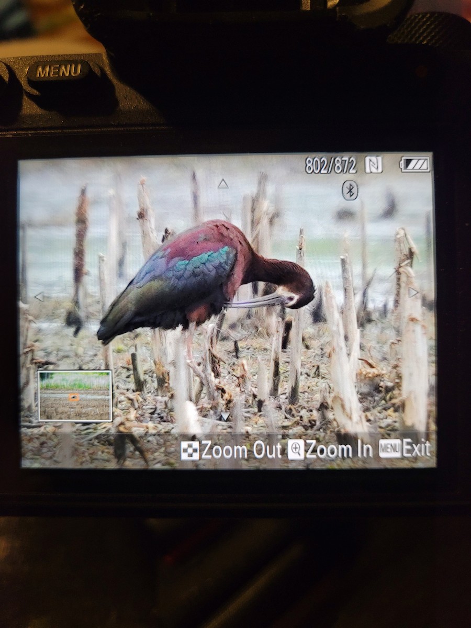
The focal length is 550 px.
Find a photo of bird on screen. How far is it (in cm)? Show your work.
Pixel: (228, 310)
Endpoints: (21, 307), (433, 316)
Size in pixels = √((433 - 21)² + (316 - 307)²) = 412 px
Actual size ≈ 6.1 cm
Distance from the camera = focal length × actual size / size in pixels = 550 × 6.1 / 412 = 8.1 cm
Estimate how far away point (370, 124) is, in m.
0.080
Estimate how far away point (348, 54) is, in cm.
7.7
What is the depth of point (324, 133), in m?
0.080
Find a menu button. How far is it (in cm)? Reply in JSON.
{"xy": [57, 70], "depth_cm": 7.8}
